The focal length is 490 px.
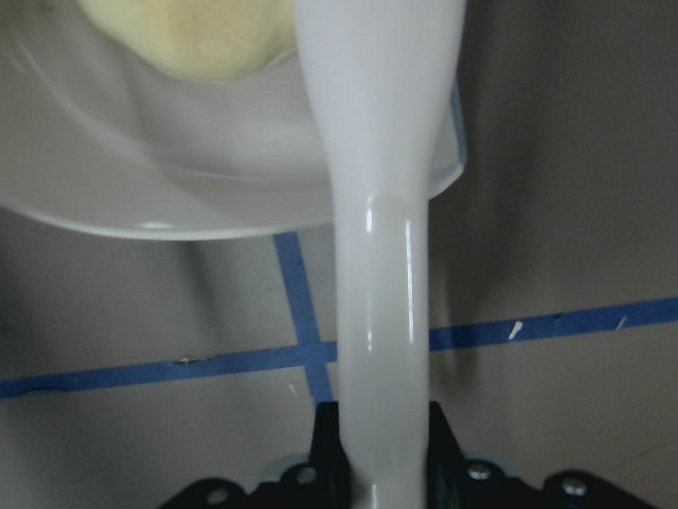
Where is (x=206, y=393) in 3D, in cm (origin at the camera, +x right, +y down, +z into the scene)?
(-6.0, 6.1, 21.9)

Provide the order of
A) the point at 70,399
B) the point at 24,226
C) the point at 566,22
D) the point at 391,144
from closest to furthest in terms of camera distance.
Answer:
the point at 391,144, the point at 566,22, the point at 24,226, the point at 70,399

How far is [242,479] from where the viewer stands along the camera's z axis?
0.230m

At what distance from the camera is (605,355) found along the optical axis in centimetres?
19.1

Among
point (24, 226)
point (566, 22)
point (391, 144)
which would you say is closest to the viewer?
point (391, 144)

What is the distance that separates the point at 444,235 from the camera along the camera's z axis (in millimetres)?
185

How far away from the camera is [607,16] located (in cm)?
15.8

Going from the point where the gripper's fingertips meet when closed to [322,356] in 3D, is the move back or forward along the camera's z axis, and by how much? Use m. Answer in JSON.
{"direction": "forward", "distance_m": 0.046}

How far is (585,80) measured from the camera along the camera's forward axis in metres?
0.164

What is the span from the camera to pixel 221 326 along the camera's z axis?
20.8 cm

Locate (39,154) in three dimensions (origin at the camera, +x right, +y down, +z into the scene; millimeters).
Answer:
(-111, -38, 181)

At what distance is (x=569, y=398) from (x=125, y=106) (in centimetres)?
20.6

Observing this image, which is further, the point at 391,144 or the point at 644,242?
the point at 644,242

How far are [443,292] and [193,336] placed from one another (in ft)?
0.352

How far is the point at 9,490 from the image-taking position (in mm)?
252

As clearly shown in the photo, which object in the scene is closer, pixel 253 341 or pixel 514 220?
pixel 514 220

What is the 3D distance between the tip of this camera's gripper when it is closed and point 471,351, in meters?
0.058

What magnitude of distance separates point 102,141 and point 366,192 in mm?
126

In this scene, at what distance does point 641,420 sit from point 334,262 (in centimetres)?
13.9

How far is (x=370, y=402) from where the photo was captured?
11.5 centimetres

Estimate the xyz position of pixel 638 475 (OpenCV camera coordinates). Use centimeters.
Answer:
(12.4, 9.1, 20.3)

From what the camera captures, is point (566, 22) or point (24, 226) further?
point (24, 226)

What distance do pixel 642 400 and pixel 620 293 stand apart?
4.7cm

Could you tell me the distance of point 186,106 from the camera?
17.8cm

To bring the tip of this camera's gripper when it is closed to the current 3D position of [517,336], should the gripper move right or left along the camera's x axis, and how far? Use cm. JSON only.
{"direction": "right", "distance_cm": 5.7}

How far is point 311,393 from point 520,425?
88mm

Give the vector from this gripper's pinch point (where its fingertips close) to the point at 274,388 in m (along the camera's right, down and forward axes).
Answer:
(-0.041, 0.000, 0.053)
